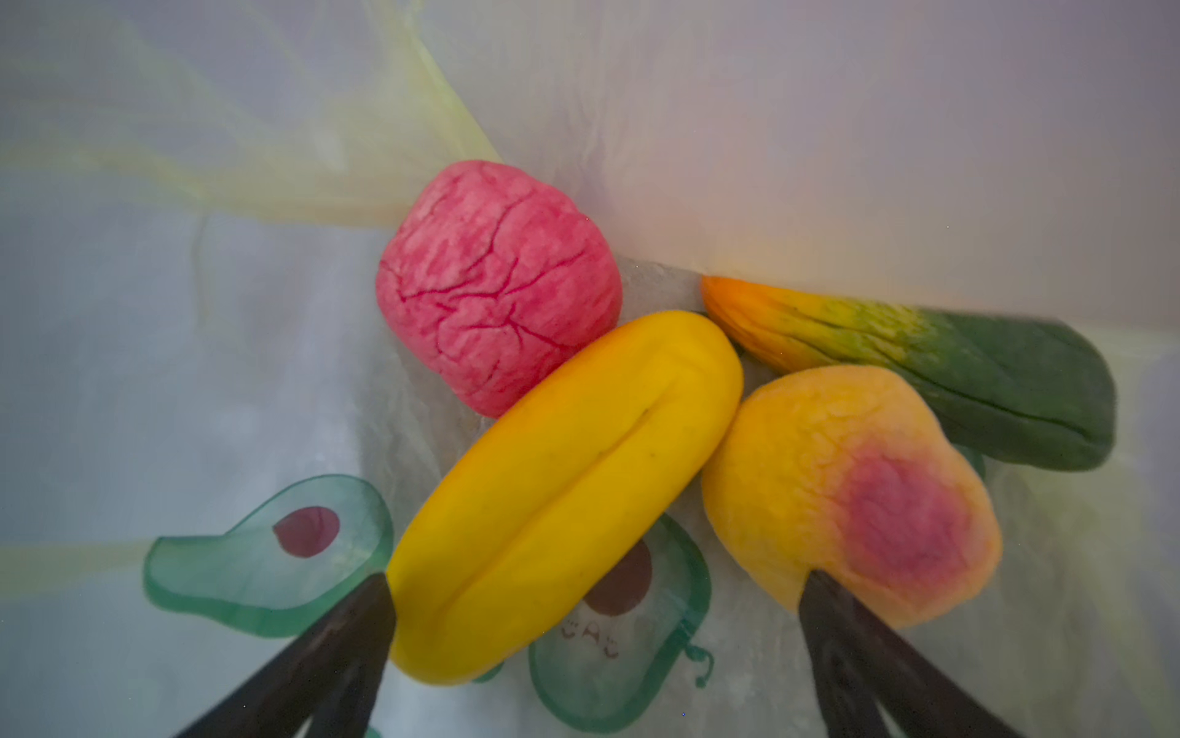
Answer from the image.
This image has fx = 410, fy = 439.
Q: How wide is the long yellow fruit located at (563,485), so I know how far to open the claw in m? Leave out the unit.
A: 0.045
